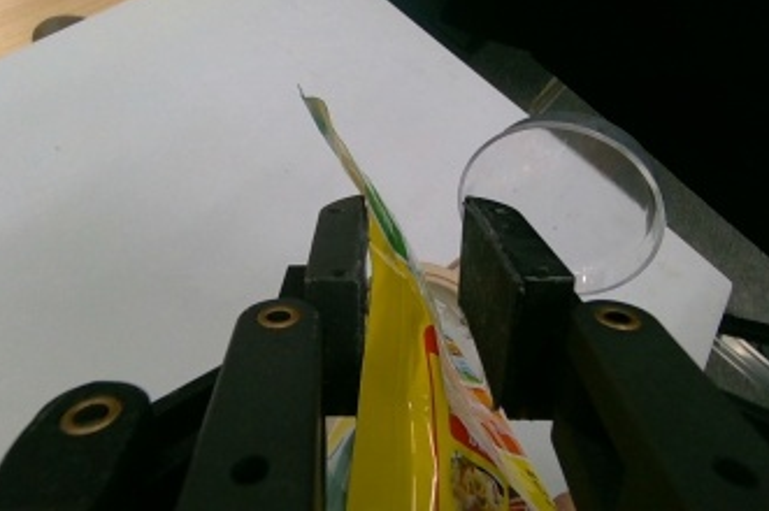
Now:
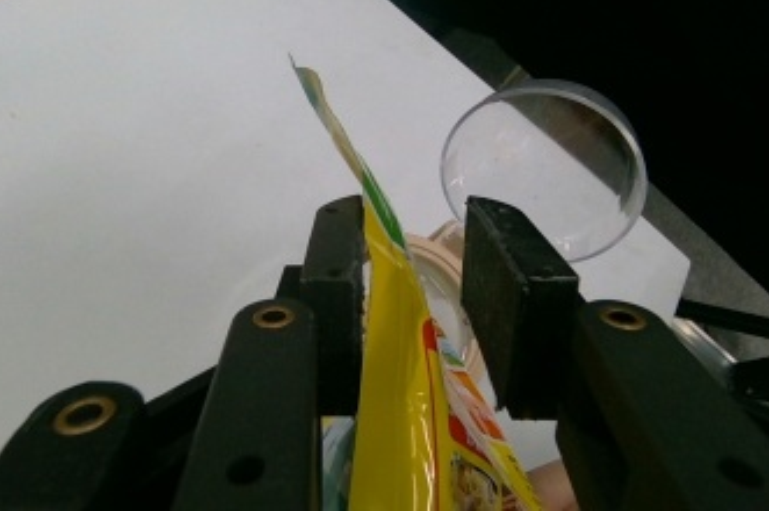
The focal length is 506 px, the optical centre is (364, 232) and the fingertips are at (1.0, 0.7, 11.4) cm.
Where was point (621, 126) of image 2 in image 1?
[634, 159]
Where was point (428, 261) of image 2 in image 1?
[445, 288]
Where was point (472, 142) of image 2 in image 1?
[495, 169]
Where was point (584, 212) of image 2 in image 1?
[616, 234]
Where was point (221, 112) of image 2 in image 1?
[247, 139]
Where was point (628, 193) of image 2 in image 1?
[653, 214]
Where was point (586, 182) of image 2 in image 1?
[618, 203]
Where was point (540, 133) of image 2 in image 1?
[568, 155]
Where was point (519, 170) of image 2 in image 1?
[545, 194]
